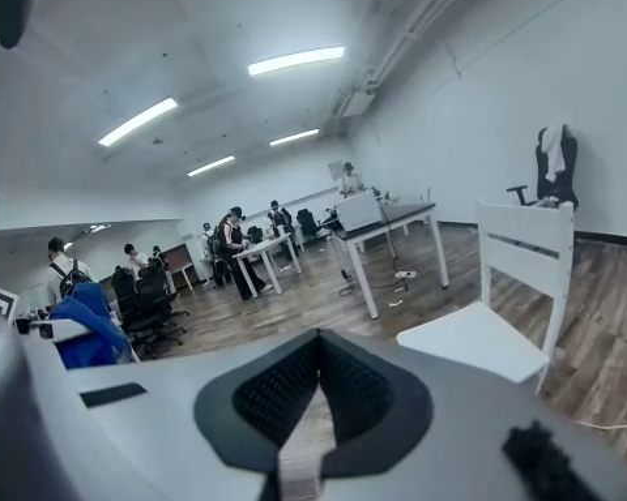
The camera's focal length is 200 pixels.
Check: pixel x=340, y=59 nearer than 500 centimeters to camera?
Yes
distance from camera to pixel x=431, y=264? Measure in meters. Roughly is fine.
2.06 meters
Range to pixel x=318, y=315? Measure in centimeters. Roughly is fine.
202 centimeters
